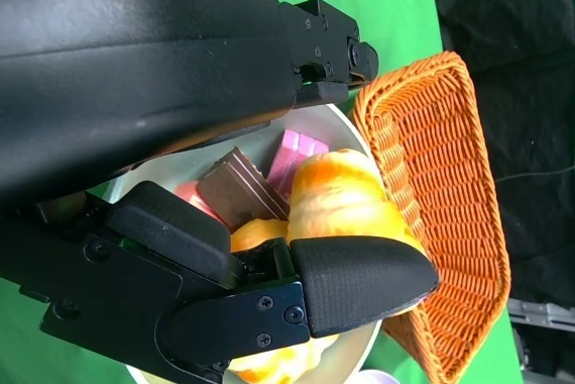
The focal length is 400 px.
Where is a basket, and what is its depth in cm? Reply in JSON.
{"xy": [416, 117], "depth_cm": 43.2}
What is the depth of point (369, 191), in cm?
20.9
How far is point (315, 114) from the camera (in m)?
0.257
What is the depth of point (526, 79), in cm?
76.6
